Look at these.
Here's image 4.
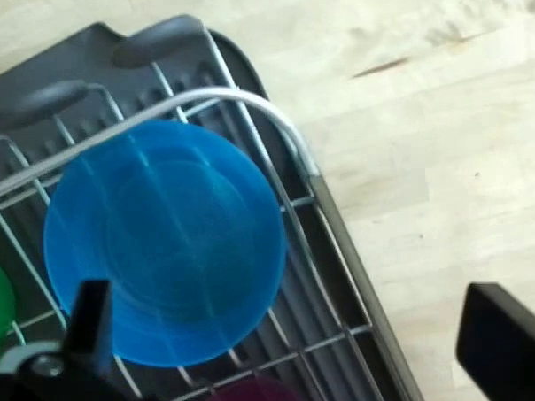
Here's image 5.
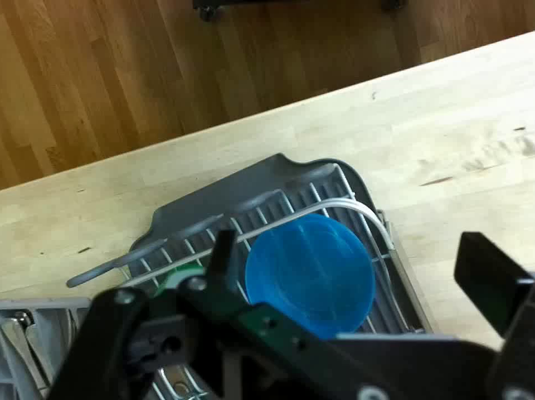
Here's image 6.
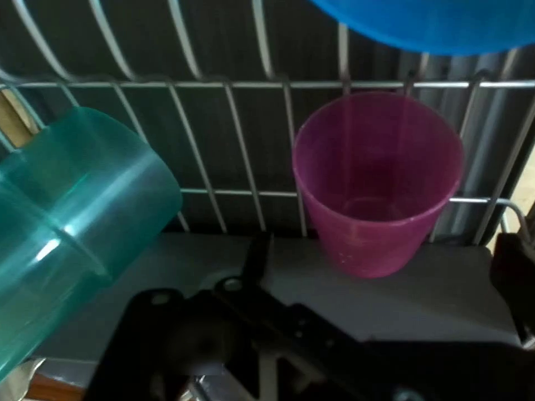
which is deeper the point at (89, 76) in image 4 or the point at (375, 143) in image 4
The point at (375, 143) in image 4 is deeper.

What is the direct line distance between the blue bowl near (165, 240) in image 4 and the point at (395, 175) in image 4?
Around 14.9 centimeters.

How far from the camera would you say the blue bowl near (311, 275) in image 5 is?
Close to 42.2 centimeters.

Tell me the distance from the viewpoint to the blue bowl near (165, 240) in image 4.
It's roughly 36.5 centimeters from the lens.

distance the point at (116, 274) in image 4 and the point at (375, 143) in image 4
Straight line: 17.5 centimeters.

